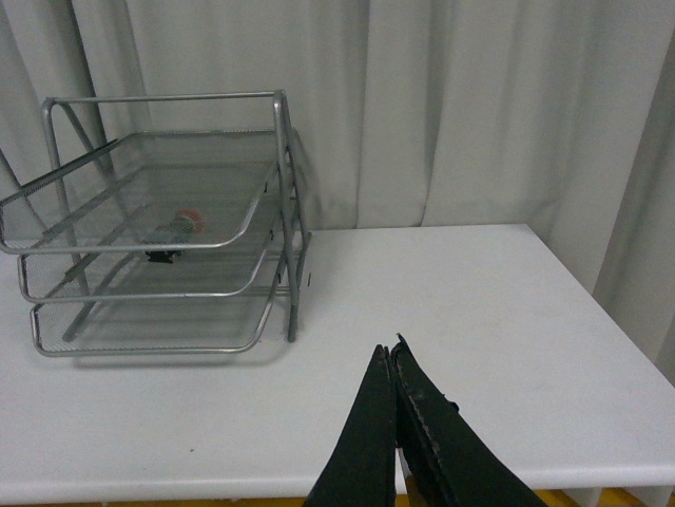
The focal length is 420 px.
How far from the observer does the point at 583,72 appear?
60.8 centimetres

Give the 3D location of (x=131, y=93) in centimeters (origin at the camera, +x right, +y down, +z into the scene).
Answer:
(-30.7, -24.5, 61.9)

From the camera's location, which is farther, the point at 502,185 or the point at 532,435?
the point at 502,185

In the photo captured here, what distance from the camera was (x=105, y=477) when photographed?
369 mm

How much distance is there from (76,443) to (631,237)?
845mm

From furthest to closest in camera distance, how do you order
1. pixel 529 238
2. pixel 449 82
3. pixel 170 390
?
pixel 529 238 → pixel 449 82 → pixel 170 390

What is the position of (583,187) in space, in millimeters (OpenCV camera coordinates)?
(391, -113, 663)

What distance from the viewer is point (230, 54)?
0.592 metres

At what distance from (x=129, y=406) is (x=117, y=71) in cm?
46.3

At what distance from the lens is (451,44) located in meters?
0.582

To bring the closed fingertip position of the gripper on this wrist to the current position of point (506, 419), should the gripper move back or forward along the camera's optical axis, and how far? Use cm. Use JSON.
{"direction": "forward", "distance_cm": 30.4}

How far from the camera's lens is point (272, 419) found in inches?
16.34

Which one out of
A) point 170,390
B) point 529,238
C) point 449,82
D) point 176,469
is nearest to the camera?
point 176,469

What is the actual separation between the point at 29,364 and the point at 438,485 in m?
0.584

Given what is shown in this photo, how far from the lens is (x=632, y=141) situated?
59.0 cm

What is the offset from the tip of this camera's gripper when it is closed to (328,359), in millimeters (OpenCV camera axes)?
(-19, 94, 383)

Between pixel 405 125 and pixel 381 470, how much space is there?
637mm

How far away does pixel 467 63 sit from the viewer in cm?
59.7

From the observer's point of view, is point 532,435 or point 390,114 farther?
point 390,114

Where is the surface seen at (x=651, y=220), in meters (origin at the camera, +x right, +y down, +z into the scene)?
(0.510, -0.062, 0.677)

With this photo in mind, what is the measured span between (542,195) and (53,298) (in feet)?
2.371

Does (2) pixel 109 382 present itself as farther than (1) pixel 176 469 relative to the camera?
Yes

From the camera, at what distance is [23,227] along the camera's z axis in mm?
428

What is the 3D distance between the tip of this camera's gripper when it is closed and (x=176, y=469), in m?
0.353

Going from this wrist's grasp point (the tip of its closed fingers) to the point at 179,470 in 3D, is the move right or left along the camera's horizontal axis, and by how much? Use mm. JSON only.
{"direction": "left", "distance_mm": 149}

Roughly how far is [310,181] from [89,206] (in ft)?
1.078

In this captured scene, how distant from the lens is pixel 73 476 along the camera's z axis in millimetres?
371
